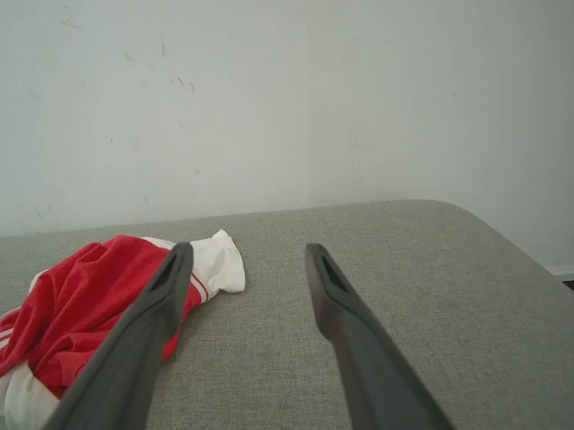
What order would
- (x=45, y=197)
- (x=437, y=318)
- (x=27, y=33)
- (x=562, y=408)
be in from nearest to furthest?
1. (x=562, y=408)
2. (x=437, y=318)
3. (x=27, y=33)
4. (x=45, y=197)

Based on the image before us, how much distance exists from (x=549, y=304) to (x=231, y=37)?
52.5 cm

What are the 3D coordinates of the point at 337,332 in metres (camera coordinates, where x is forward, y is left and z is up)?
(0.080, -0.013, -0.031)

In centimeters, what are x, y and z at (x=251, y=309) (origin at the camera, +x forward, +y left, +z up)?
(27.9, 3.5, -9.1)

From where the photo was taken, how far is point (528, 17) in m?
0.49

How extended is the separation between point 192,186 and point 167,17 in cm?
29.6

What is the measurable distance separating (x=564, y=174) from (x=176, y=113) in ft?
2.51

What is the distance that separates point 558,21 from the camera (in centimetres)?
49.6

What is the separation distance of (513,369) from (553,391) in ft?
0.09

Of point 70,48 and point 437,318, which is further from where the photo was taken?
point 70,48

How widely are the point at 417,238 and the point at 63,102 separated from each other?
0.62 meters

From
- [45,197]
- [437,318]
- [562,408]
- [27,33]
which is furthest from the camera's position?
[45,197]

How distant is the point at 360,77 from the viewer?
1.678 feet

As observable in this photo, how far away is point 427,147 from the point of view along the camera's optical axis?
583 millimetres

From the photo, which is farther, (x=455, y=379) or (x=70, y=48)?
(x=70, y=48)

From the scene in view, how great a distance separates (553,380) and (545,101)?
52.7cm

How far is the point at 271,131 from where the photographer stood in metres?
0.54

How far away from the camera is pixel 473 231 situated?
0.42 metres

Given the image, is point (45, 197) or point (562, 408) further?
point (45, 197)

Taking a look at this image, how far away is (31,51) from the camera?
43.9cm

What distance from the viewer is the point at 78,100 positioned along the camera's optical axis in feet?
1.59

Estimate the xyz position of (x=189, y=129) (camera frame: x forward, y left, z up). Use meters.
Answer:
(0.528, 0.183, 0.159)

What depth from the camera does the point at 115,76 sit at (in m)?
0.47
